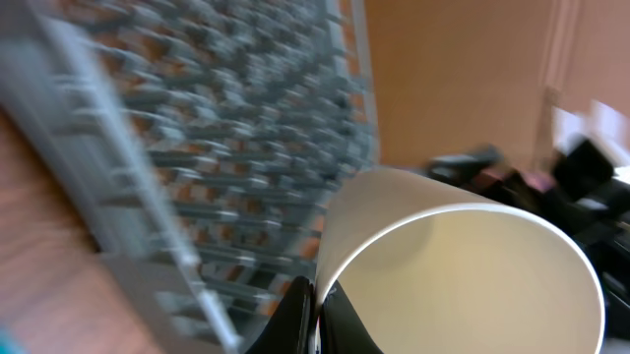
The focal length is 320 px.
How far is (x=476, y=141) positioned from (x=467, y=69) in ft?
0.60

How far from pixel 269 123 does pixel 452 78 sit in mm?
529

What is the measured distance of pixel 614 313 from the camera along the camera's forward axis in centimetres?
28.9

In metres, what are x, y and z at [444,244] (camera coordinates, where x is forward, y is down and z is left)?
(0.144, 0.030, -0.058)

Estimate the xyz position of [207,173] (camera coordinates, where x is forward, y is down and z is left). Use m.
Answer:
(0.349, -0.005, 0.119)

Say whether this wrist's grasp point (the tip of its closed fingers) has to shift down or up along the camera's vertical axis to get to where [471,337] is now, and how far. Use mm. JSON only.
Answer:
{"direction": "down", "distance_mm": 27}

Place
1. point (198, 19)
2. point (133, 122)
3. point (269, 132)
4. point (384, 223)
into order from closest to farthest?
point (384, 223), point (133, 122), point (198, 19), point (269, 132)

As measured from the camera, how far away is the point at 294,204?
486 millimetres

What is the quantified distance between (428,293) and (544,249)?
0.190ft

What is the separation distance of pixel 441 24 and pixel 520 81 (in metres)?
0.22

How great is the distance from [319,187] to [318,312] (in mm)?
461

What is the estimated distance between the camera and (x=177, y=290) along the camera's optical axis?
9.53 inches

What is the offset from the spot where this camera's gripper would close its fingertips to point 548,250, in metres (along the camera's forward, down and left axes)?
(0.002, -0.011, -0.072)

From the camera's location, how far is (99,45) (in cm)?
25.1

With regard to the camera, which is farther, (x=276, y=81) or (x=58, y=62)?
(x=276, y=81)

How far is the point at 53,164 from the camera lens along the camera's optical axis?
206 mm

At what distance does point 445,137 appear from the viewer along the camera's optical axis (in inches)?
32.81

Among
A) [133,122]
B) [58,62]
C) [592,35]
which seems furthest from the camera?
[592,35]

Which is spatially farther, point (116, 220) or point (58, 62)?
point (116, 220)

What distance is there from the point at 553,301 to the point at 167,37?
0.34m

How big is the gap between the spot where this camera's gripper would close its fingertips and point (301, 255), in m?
0.36

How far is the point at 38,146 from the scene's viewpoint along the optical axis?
0.659 feet

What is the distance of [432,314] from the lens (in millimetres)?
137

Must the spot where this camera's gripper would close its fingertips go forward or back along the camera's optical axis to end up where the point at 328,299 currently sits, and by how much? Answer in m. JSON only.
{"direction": "back", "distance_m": 0.019}

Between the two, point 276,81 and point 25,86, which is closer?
point 25,86

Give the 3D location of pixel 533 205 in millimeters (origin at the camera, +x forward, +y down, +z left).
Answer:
(262, 23, -179)

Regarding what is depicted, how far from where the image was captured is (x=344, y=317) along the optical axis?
0.07m
